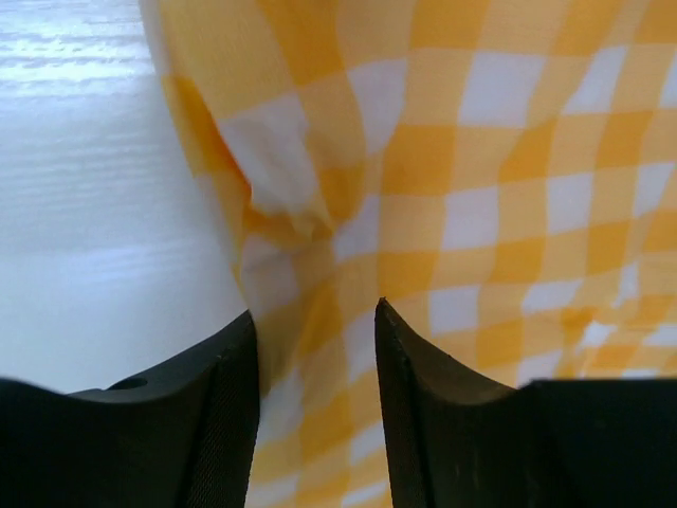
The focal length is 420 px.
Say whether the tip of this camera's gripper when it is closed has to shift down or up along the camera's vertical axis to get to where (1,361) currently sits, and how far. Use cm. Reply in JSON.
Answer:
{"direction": "down", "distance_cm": 2.5}

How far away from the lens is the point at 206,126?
0.419 feet

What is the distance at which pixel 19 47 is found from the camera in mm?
118

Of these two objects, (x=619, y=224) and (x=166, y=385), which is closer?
(x=166, y=385)

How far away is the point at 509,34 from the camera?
0.144 m

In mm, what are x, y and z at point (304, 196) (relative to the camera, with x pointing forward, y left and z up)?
(140, 12, 21)

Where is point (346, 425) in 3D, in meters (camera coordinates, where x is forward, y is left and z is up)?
(0.193, -0.004, -0.078)

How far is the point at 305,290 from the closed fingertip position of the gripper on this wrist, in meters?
0.009

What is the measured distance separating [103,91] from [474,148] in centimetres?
13.1

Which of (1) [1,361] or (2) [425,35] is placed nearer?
(2) [425,35]

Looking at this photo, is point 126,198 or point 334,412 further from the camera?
point 334,412

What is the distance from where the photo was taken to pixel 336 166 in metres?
0.146

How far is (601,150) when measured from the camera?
0.181 meters

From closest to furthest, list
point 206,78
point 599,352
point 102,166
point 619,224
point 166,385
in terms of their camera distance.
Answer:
point 166,385 → point 206,78 → point 102,166 → point 619,224 → point 599,352

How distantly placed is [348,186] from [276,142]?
33mm

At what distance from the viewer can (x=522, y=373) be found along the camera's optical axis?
225 mm

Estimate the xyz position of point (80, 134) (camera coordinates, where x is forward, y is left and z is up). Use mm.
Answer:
(134, 84, 40)

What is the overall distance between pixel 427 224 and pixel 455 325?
59 mm

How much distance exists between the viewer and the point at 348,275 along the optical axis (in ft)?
0.543

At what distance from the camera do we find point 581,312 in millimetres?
223

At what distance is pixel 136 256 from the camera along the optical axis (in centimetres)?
16.0

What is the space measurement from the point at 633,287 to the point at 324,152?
19.7 centimetres

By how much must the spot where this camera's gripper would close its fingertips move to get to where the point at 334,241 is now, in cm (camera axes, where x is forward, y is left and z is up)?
(0.7, -0.5, 2.3)

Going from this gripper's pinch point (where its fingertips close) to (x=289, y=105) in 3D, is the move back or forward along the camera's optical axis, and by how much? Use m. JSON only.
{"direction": "back", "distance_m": 0.019}

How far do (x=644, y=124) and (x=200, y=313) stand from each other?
210 mm

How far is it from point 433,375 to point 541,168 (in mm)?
132

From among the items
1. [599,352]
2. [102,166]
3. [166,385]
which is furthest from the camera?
[599,352]
